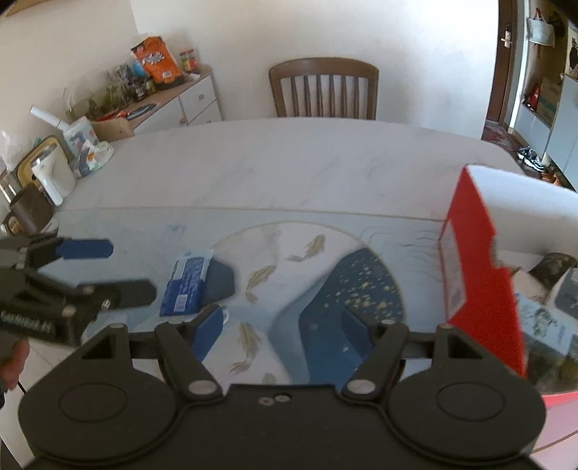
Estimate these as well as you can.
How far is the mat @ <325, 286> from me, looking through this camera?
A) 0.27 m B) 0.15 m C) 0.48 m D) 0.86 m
A) 0.27 m
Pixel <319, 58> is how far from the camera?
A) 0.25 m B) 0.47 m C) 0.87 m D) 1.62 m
C) 0.87 m
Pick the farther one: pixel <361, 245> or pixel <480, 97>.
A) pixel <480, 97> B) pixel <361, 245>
A) pixel <480, 97>
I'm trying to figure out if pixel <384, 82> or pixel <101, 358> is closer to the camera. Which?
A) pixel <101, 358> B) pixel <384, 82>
A) pixel <101, 358>
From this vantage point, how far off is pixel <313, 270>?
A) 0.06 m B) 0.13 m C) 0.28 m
C) 0.28 m
